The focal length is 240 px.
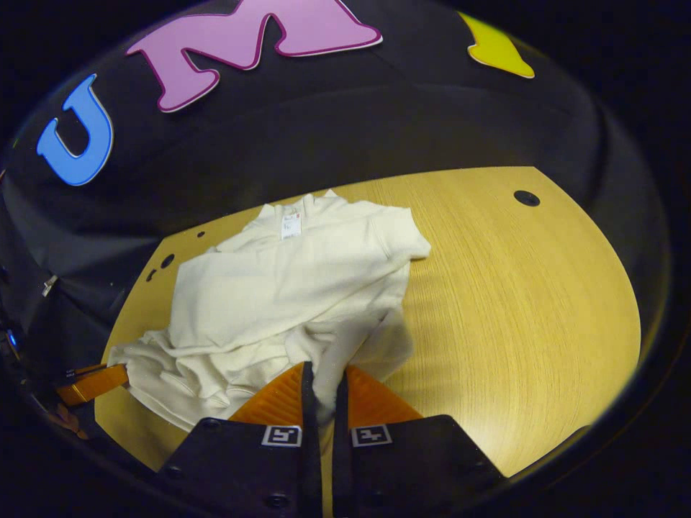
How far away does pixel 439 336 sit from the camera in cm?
23.5

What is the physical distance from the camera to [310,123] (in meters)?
0.327

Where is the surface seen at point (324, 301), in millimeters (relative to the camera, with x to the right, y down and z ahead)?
(-26, 61, 287)

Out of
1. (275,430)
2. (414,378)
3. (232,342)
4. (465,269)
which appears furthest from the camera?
(465,269)

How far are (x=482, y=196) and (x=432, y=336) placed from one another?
311 mm

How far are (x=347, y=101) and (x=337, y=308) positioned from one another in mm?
358

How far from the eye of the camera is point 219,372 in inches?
9.27

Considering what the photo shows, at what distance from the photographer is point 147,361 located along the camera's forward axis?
7.83 inches

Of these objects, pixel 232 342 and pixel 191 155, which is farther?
pixel 191 155

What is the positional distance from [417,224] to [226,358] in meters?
0.362

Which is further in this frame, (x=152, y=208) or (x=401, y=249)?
(x=152, y=208)

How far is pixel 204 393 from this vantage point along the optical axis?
0.201m

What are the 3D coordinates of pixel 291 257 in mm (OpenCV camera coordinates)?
(-84, -2, 359)

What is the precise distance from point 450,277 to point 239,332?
288 millimetres

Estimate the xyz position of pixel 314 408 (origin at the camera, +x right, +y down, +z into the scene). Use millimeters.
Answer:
(-12, 78, 86)

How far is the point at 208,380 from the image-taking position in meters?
0.217

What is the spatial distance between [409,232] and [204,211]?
0.487 m

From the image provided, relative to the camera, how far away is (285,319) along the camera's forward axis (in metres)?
0.270

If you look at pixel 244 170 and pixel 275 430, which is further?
pixel 244 170

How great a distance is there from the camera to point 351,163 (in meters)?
0.422

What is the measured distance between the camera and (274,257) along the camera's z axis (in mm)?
365

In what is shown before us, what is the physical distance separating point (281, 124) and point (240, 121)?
0.071 meters

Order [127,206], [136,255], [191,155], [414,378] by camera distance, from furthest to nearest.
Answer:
[136,255] > [127,206] > [191,155] > [414,378]
